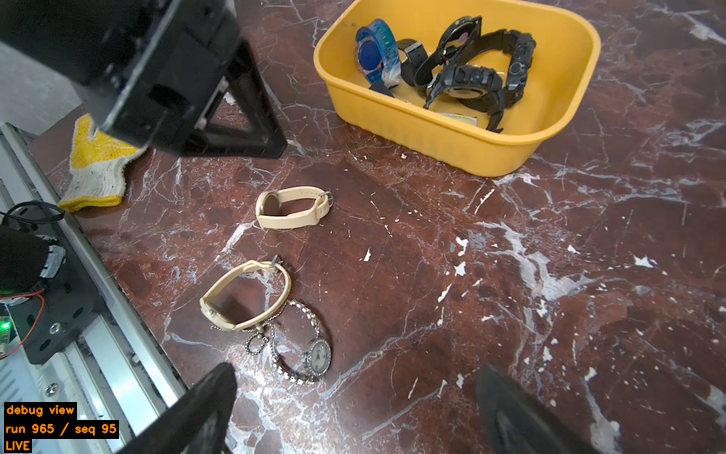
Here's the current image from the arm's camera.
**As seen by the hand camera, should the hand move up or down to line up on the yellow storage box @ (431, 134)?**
Up.

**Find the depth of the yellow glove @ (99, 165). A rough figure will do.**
Around 33 centimeters.

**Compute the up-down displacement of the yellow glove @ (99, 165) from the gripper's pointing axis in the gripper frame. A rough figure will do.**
Up 1 centimeter.

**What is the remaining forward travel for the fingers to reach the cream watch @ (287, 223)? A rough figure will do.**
Around 16 centimeters.

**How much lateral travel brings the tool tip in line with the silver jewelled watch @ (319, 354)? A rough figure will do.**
Left 3 centimeters.

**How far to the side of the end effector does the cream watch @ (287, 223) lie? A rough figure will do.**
Left 7 centimeters.

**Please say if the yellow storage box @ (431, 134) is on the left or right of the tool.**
Right.

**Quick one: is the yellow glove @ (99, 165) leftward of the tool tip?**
Yes.

